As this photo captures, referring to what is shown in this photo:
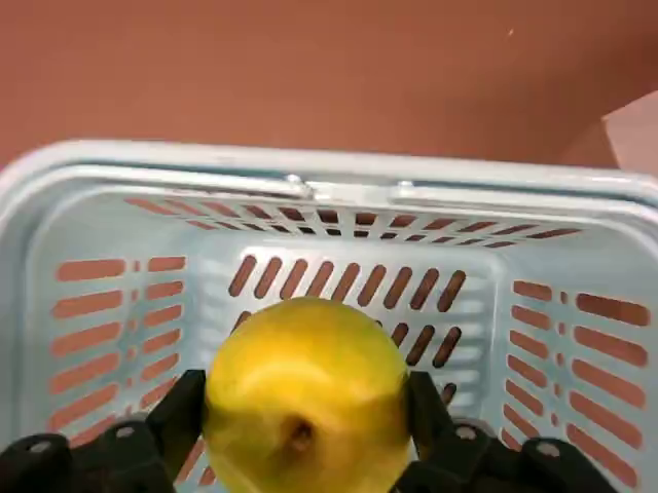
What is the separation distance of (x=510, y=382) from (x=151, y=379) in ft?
0.868

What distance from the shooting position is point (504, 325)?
1.026 feet

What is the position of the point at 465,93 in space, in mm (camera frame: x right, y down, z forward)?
(110, -130, 326)

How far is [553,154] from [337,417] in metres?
0.300

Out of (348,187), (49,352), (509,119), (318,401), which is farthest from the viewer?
(509,119)

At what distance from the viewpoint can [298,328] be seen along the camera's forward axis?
0.440 ft

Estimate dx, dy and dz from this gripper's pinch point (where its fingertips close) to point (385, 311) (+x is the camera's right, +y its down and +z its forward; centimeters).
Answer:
(5.3, -0.1, 17.7)

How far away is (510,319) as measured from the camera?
0.306m

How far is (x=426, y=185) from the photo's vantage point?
158 mm

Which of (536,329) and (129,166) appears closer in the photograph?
(129,166)

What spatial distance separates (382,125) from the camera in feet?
1.081

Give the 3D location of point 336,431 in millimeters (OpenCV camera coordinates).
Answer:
(2, 56, 123)

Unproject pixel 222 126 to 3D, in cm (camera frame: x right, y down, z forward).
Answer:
(-9.1, -10.6, 33.6)

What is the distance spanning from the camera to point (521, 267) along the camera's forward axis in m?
0.291

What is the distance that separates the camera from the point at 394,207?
171mm

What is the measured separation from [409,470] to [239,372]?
0.067 meters

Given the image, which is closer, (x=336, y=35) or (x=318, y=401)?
(x=318, y=401)

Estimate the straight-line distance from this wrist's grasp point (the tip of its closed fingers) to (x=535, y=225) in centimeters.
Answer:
12.4

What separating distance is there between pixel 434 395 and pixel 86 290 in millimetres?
189

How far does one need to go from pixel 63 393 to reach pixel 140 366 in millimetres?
66

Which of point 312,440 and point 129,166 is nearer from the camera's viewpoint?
point 312,440

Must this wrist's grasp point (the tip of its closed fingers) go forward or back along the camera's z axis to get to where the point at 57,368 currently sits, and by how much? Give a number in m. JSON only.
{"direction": "forward", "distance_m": 0.042}

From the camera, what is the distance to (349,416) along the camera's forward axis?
0.405ft

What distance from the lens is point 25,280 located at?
0.176m

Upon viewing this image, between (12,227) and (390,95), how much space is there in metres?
0.273

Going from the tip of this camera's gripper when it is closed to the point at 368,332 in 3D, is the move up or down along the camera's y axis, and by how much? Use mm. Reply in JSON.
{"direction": "up", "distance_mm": 22}

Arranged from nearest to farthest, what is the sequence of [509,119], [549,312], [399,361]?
[399,361], [549,312], [509,119]
